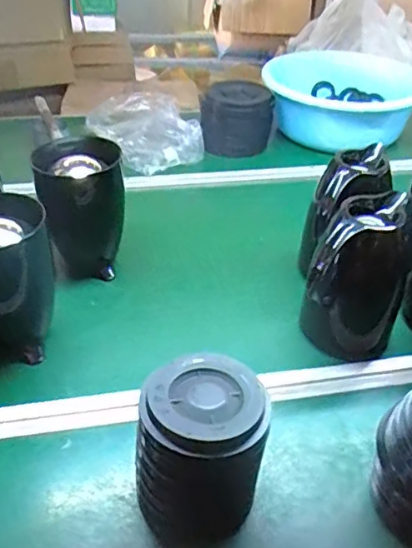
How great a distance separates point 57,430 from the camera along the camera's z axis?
65.3cm

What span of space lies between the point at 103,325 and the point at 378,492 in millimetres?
415

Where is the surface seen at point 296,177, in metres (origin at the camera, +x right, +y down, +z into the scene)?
(0.182, -0.194, 1.111)

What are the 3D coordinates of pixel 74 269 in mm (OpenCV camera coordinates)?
(-199, -7, 844)

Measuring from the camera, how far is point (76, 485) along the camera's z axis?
59.6 cm

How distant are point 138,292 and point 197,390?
34.4 centimetres

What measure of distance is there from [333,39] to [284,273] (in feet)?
4.75

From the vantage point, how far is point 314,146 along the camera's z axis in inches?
50.06

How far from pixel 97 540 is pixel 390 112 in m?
1.05

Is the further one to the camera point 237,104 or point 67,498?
point 237,104

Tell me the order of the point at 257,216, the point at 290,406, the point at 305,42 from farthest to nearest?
the point at 305,42
the point at 257,216
the point at 290,406

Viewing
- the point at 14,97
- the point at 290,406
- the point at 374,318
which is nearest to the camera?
the point at 290,406

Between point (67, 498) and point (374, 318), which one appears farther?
point (374, 318)

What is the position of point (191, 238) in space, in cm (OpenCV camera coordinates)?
(-2.6, -6.3, 97.5)

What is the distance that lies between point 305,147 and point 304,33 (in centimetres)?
96.4

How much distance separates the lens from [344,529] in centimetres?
56.7

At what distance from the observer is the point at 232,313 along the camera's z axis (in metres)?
0.81

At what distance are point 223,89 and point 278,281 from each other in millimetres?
494

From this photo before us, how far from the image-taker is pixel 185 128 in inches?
45.30

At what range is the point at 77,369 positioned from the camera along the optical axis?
0.71 meters

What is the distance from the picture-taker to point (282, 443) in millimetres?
646

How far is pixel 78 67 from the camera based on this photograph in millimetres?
1832

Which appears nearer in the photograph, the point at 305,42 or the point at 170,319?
the point at 170,319
